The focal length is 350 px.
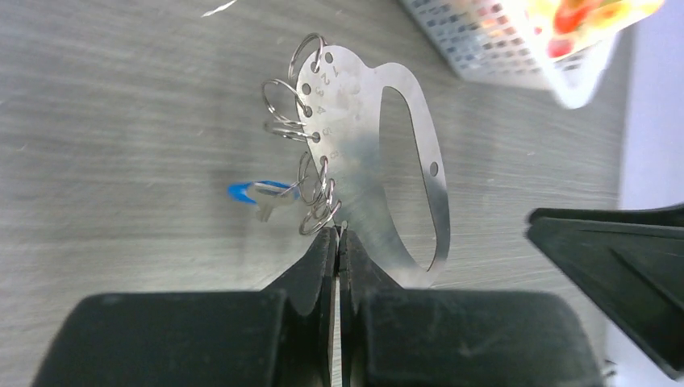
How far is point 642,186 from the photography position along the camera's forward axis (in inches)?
22.87

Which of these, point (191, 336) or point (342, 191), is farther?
point (342, 191)

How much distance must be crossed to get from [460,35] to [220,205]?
0.744 feet

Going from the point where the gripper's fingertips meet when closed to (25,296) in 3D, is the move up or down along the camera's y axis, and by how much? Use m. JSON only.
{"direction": "down", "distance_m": 0.033}

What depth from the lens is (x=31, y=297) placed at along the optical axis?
17.5 cm

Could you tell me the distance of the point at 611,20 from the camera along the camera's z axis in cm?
27.2

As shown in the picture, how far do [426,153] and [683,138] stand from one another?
2.028 ft

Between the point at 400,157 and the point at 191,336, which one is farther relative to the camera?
the point at 400,157

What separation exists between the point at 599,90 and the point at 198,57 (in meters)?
0.573

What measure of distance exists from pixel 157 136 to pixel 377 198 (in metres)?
0.137

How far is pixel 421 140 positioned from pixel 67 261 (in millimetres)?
197

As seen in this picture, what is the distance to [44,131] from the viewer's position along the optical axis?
174 millimetres

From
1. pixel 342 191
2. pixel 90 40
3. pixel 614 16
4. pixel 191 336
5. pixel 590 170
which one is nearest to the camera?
pixel 191 336

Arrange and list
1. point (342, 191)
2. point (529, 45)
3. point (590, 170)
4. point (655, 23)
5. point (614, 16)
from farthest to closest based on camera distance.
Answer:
point (655, 23) → point (590, 170) → point (614, 16) → point (529, 45) → point (342, 191)

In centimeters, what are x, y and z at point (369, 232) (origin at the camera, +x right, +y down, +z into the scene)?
(1.2, 1.7, 15.6)

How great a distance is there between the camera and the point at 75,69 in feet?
0.589

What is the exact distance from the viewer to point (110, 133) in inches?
7.47

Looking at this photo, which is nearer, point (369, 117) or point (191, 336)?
point (191, 336)

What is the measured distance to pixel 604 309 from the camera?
160 mm

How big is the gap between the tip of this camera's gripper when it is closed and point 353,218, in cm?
1.1

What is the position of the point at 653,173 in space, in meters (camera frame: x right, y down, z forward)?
(0.517, -0.036, 0.572)

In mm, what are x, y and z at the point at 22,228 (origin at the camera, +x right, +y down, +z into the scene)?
(-159, 16, 172)

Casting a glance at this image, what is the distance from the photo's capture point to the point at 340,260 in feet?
0.351

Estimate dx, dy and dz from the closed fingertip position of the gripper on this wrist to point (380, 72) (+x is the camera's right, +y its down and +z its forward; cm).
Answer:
(1.9, -7.1, 0.1)

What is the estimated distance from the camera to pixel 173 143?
0.208m

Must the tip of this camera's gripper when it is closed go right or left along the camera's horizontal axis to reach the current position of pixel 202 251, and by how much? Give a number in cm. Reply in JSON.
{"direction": "left", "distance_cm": 8.6}

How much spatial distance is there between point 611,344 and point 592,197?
0.934ft
